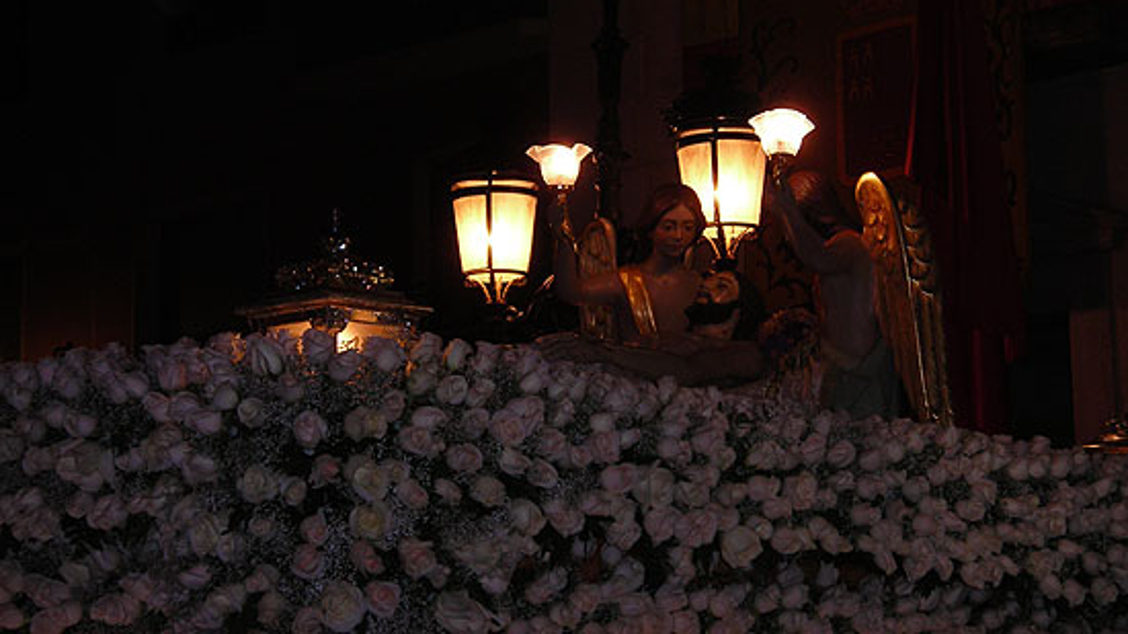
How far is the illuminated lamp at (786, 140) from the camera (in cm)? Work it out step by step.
Edge pixels: (757, 113), (783, 177)
Actual size ≈ 26.5 cm
Size in the image = sqrt((783 - 757)^2 + (177 - 113)^2) = 69 px
Focal length ≈ 1910 px
Depth = focal length * actual size / size in the image = 1910 * 26.5 / 69 = 733.6 cm
